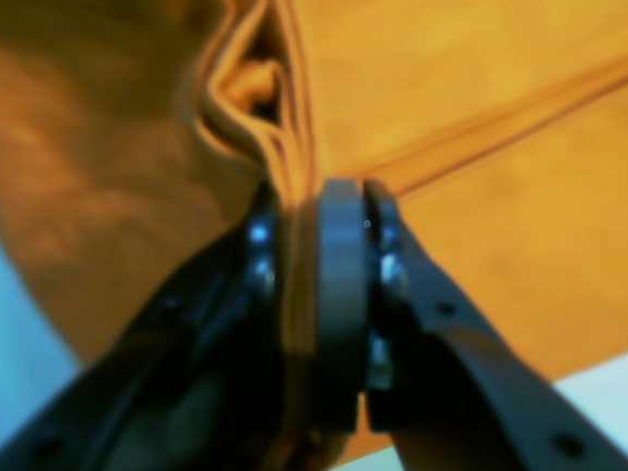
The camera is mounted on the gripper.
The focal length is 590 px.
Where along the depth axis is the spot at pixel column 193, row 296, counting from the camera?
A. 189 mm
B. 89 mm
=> B
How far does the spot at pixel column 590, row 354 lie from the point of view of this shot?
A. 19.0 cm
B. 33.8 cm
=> A
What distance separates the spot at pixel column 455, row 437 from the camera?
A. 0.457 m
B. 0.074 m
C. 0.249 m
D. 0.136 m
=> B
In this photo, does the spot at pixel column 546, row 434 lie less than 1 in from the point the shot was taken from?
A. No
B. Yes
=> A
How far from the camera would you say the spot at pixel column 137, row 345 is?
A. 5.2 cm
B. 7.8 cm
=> B
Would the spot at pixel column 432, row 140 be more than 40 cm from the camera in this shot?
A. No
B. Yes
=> A
